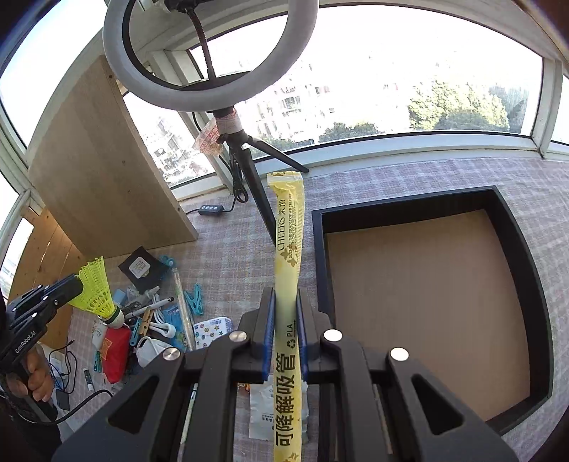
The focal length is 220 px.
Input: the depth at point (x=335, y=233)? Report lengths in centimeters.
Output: 32.7
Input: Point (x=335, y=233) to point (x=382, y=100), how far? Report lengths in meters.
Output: 0.282
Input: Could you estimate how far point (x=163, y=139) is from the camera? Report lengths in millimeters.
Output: 399
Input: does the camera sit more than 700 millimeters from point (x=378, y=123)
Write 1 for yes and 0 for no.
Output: 0
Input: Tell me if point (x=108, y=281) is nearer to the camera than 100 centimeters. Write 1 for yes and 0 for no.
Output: 1
